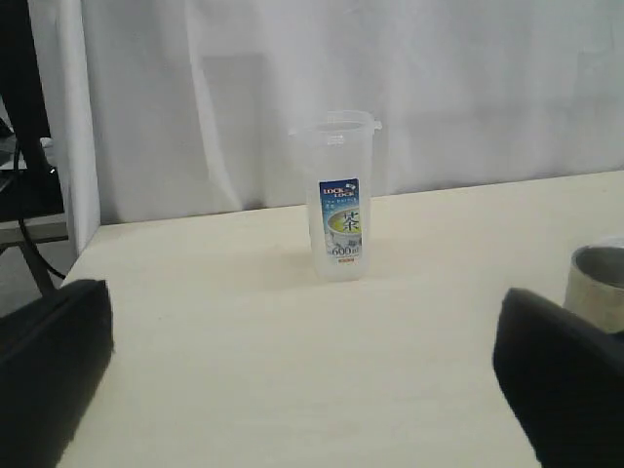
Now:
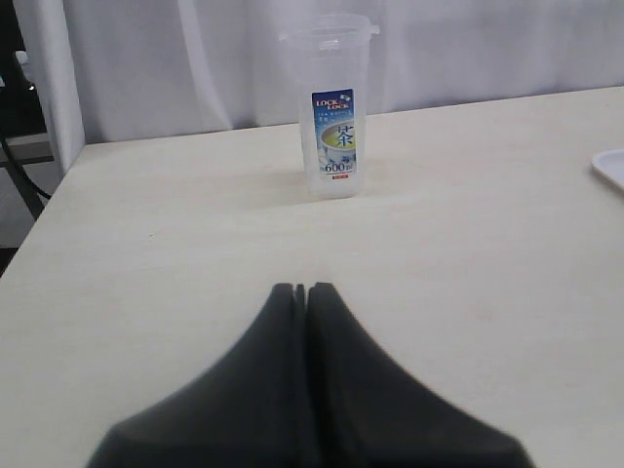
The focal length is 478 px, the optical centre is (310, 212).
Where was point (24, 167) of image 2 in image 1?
[38, 245]
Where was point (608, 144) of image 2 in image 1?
[608, 228]
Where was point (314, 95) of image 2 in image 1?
[321, 183]
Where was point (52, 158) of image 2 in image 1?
[67, 237]
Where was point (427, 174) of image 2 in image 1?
[431, 256]
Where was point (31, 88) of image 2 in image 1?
[52, 171]
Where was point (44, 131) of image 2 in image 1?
[61, 211]
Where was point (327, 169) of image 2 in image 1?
[333, 252]
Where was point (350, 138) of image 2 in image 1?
[356, 224]
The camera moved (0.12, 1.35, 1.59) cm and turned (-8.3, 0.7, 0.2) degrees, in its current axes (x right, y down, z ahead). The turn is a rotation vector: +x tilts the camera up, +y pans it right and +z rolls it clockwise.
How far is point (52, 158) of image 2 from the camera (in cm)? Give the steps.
Match in image 1: (67, 237)
Lens distortion: small
With the camera's turn undone = (67, 237) rotated by (8.3, -0.7, -0.2) degrees = (59, 168)
Shift in y = 168 - 158 = 10 px
Pixels from centre = 168 - 212 = -44 px
Depth = (focal length * move down - pixels from centre * move ahead) / shift = (478 * 1.35 - (-44) * 1.59) / 10 = (645.3 - (-69.96)) / 10 = 715.26 / 10 = 71.5 cm
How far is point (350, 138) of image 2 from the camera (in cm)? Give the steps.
Match in image 1: (356, 224)
Lens distortion: small
With the camera's turn undone = (356, 224) rotated by (8.3, -0.7, -0.2) degrees = (350, 154)
Shift in y = 154 - 138 = 16 px
Pixels from centre = 154 - 212 = -58 px
Depth = (focal length * move down - pixels from centre * move ahead) / shift = (478 * 1.35 - (-58) * 1.59) / 16 = (645.3 - (-92.22)) / 16 = 737.52 / 16 = 46.1 cm
